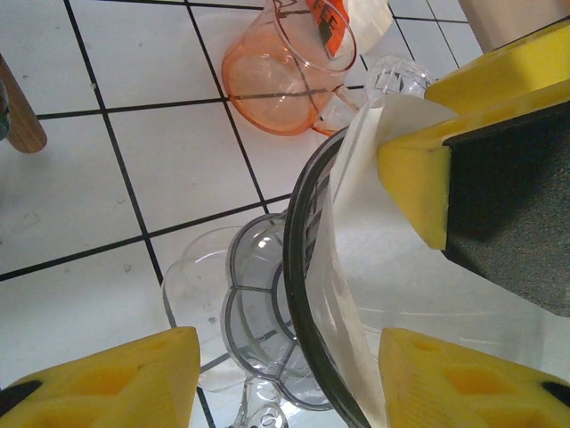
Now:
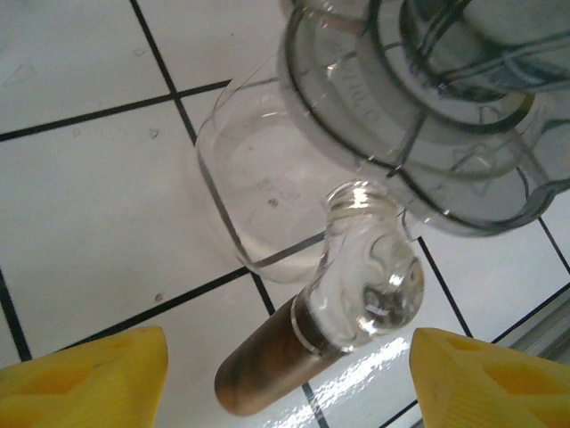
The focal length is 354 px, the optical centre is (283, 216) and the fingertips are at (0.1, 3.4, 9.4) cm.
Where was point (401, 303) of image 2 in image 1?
out of view
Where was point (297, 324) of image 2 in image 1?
out of view
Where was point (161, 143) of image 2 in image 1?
[132, 276]
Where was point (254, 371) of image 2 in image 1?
out of view
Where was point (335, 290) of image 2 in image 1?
out of view
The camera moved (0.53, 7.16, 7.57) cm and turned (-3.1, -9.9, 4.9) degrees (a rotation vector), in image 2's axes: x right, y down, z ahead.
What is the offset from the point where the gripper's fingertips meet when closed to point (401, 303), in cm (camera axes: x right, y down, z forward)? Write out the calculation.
In image 1: out of view, so can't triangulate
Depth by eye ≈ 7.5 cm
Right of the camera = (x - centre x) × depth / focal length = (401 - 283) × 7.5 / 354 = 2.5 cm
Down from the camera = (y - centre y) × depth / focal length = (303 - 216) × 7.5 / 354 = 1.8 cm
Offset = (right, down, depth) - fingertips = (2.5, 1.8, 7.5) - (0.1, 3.4, 9.4) = (2.4, -1.6, -1.9) cm
Is that point where the fingertips would close? no
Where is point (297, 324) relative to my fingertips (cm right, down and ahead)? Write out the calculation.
In image 1: out of view, so can't triangulate
Depth by eye ≈ 8.8 cm
Right of the camera = (x - centre x) × depth / focal length = (297 - 283) × 8.8 / 354 = 0.3 cm
Down from the camera = (y - centre y) × depth / focal length = (324 - 216) × 8.8 / 354 = 2.7 cm
Offset = (right, down, depth) - fingertips = (0.3, 2.7, 8.8) - (0.1, 3.4, 9.4) = (0.2, -0.7, -0.6) cm
Is that point where the fingertips would close? yes
